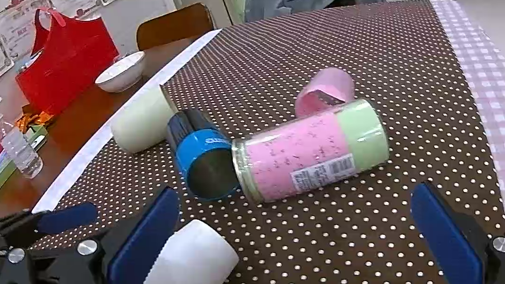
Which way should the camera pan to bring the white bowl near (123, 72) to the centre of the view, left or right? left
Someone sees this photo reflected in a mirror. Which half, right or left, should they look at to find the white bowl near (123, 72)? right
